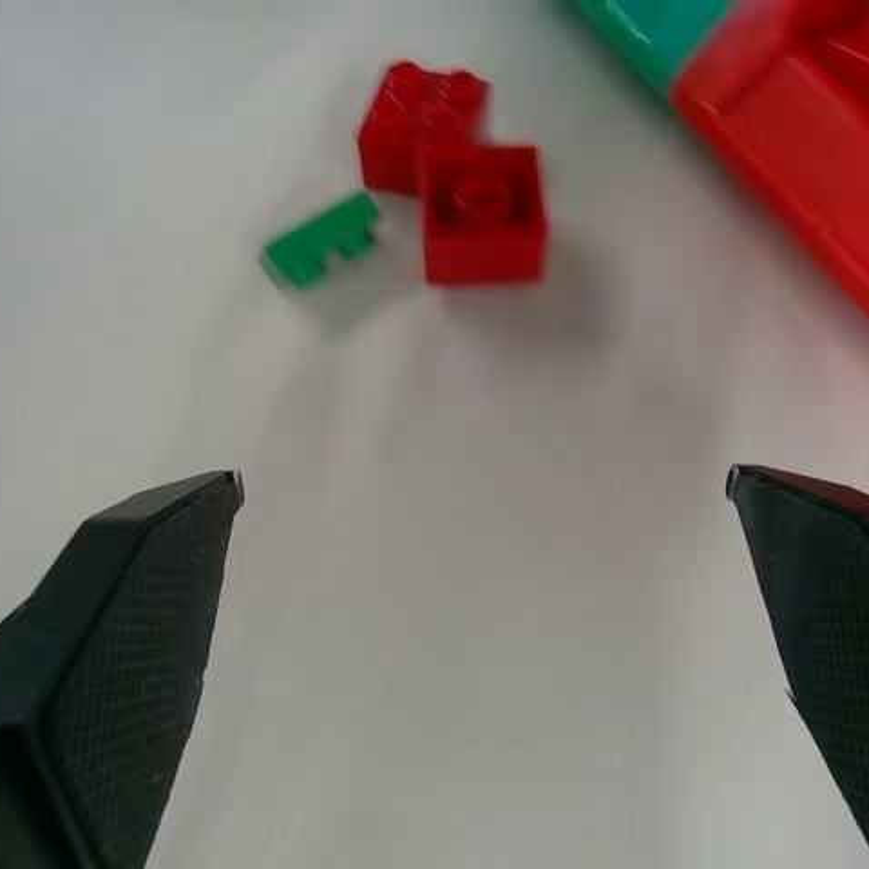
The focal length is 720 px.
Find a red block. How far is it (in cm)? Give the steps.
Location: (422, 109)
Endpoints: (364, 121), (473, 139)
Size in the image = √((473 - 364)² + (139 - 121)²) = 110 px
True size ≈ 3.0 cm
Depth = focal length · true size / size in the image = 720 · 3.0 / 110 = 19.6 cm
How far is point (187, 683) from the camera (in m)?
0.08
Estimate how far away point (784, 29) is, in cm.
15.1
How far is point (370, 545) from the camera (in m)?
0.17
